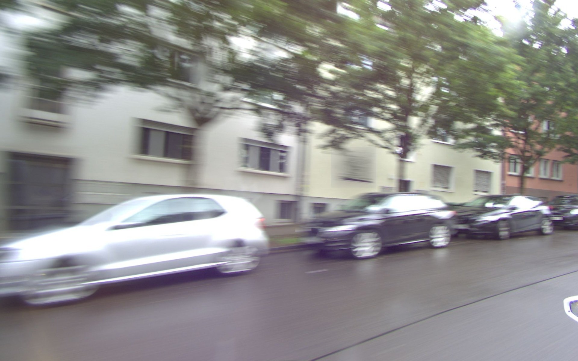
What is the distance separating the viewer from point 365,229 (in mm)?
6655

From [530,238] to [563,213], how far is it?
472 cm

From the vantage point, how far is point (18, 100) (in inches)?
335

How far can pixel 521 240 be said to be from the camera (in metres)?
8.75

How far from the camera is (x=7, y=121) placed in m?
8.38

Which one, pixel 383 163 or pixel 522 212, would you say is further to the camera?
pixel 383 163

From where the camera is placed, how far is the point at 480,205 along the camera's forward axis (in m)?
9.99

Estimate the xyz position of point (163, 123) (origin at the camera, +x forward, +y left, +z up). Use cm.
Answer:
(1087, 468, 208)

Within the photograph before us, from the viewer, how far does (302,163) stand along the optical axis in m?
14.3

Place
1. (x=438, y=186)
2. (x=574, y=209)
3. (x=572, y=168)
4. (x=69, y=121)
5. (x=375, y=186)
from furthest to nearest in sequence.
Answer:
(x=572, y=168) > (x=438, y=186) > (x=375, y=186) > (x=574, y=209) > (x=69, y=121)

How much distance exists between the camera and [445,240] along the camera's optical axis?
338 inches

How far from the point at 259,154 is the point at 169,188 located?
13.9 ft

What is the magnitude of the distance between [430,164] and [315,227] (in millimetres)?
13779

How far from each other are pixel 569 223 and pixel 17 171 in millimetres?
19637

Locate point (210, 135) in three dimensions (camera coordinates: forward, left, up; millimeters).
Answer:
(11822, 3234, 1825)

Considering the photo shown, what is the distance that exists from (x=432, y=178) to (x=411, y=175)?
1.85 m

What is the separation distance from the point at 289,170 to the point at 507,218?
856 cm

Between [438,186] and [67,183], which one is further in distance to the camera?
[438,186]

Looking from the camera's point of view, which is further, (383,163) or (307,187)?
(383,163)

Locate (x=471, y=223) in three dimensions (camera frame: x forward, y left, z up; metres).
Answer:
(9.52, -5.80, -1.25)

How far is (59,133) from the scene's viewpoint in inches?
357

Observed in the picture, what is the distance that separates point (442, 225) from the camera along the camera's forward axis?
26.8 ft

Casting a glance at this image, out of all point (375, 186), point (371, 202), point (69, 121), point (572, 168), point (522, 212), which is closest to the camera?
point (371, 202)
